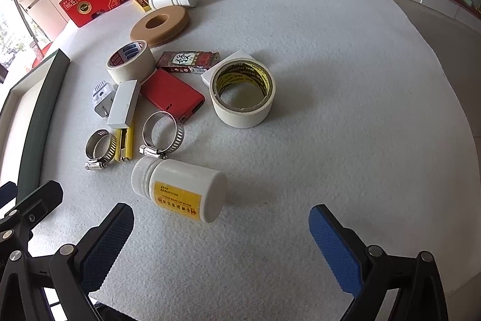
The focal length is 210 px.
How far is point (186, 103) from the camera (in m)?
0.178
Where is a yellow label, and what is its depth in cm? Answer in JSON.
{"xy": [176, 200], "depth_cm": 12.3}
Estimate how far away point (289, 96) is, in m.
0.172
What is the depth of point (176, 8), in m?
0.242
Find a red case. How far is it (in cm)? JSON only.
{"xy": [173, 96], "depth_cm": 18.4}
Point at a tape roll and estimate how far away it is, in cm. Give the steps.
Pixel: (235, 71)
Endpoints: (242, 58), (242, 128)
Apparent size = 128 - 58 = 70 px
True size ≈ 5.3 cm
Depth = focal length · true size / apparent size = 210 · 5.3 / 70 = 15.9 cm
